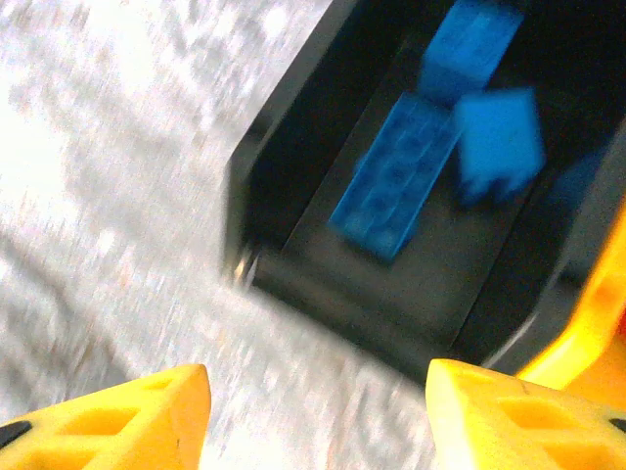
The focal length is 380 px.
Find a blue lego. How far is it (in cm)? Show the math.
Pixel: (501, 149)
Edge pixels: (492, 92), (504, 199)
Size in the image = √((504 − 492)² + (199 − 92)²) = 108 px
Physical size ≈ 5.1 cm
Distance = focal length × physical size ÷ size in the image = 380 × 5.1 ÷ 108 = 17.9 cm
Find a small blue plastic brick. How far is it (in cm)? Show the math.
Pixel: (377, 211)
Edge pixels: (362, 158), (429, 192)
Size in the image = √((429 − 362)² + (192 − 158)²) = 75 px
Physical size ≈ 3.3 cm
Distance = focal length × physical size ÷ size in the image = 380 × 3.3 ÷ 75 = 16.7 cm
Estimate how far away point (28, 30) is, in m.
0.27
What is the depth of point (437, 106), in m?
0.21
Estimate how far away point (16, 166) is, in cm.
24.6
